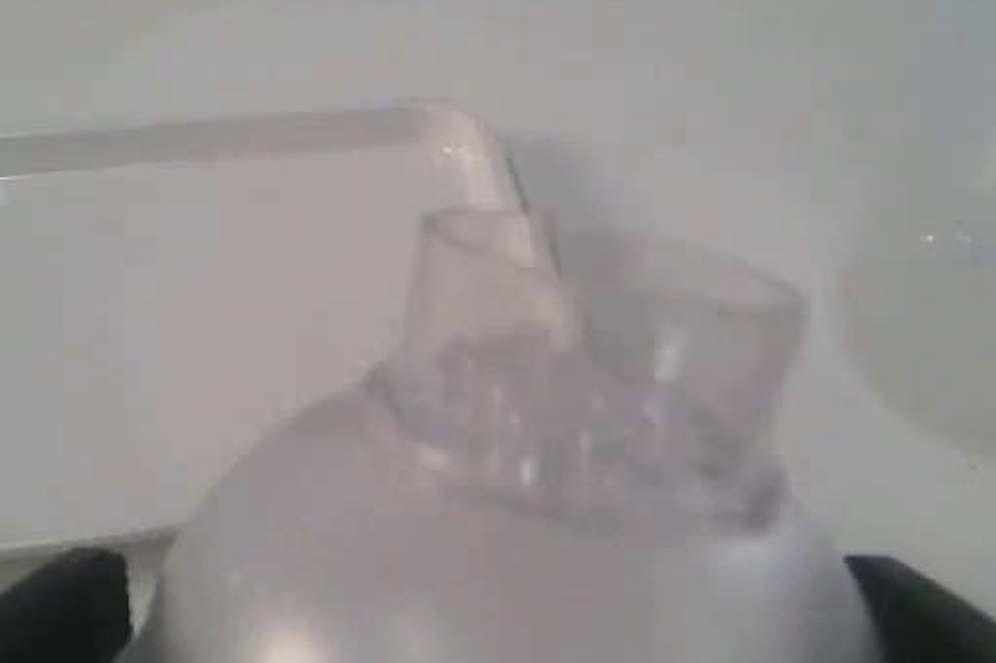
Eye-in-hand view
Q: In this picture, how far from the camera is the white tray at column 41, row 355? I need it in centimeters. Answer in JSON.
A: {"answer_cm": 26.4}
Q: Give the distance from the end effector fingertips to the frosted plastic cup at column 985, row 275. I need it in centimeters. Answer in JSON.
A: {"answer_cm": 23.3}
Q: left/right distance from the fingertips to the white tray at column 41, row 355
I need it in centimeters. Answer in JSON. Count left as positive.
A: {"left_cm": 11.7}
